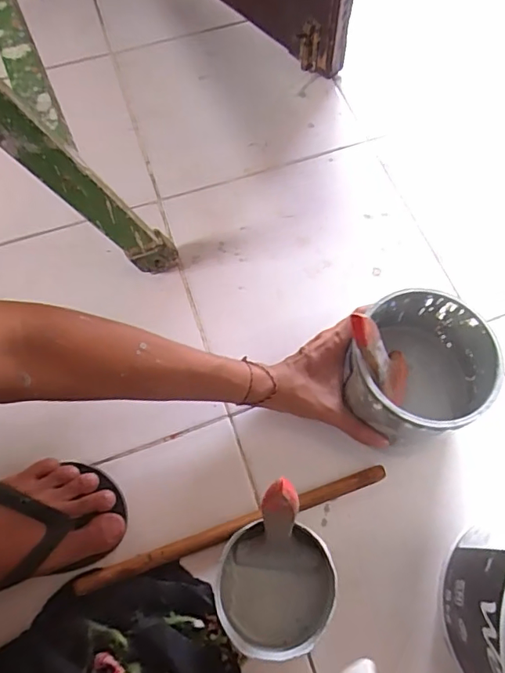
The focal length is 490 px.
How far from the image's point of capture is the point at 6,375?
1.199 ft

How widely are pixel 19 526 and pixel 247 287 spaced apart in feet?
1.07

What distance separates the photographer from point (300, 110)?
0.67 m

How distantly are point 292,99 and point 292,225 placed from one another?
0.20m

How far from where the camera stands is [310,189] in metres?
0.63

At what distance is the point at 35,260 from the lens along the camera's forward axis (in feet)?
2.03

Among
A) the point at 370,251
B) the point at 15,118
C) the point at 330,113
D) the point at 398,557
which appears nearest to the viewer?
the point at 15,118

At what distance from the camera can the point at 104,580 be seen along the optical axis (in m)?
0.47

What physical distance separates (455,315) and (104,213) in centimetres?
35.2

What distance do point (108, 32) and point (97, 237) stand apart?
38.9cm

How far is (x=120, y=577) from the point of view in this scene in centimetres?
47.4

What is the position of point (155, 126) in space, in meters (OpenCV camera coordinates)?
(-0.130, -0.282, 0.650)

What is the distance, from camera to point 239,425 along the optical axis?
21.25 inches

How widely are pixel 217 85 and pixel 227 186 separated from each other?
17.4cm

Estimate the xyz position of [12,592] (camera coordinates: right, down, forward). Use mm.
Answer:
(-214, 227, 476)

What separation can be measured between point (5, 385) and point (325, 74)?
0.59 meters

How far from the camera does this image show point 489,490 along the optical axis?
485mm

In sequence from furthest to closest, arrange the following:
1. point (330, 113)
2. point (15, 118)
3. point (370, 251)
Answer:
1. point (330, 113)
2. point (370, 251)
3. point (15, 118)

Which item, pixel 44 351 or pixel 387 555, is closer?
pixel 44 351

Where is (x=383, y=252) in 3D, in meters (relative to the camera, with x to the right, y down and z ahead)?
(0.162, -0.104, 0.597)

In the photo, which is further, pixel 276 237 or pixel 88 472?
pixel 276 237

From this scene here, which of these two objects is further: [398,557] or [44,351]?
[398,557]

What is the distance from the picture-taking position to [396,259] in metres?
0.59
